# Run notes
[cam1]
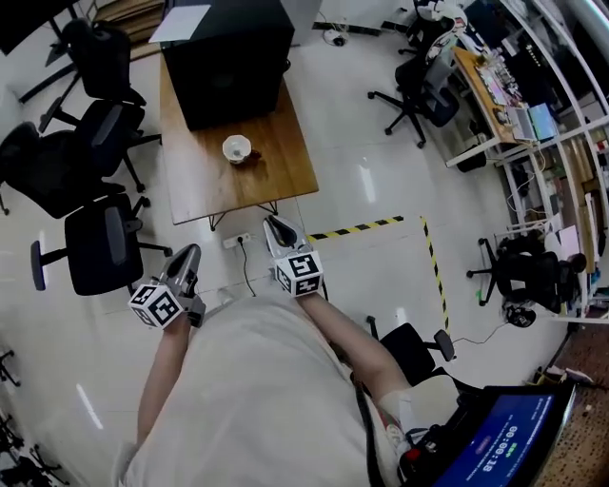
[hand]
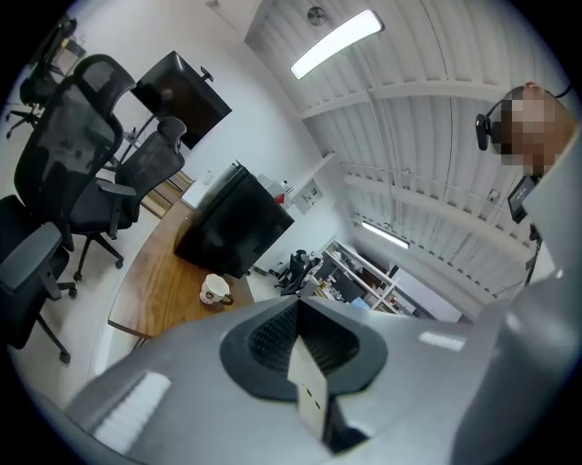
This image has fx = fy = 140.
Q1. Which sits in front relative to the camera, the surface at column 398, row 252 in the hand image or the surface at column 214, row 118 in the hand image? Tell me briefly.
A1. That would be the surface at column 214, row 118 in the hand image.

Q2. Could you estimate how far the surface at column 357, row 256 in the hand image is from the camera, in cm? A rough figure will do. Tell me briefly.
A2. Close to 332 cm.

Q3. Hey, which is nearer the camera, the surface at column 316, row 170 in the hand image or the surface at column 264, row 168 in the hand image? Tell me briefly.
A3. Looks like the surface at column 264, row 168 in the hand image.

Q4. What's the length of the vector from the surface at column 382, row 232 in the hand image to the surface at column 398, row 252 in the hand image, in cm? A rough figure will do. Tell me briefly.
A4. Best guess: 125 cm.

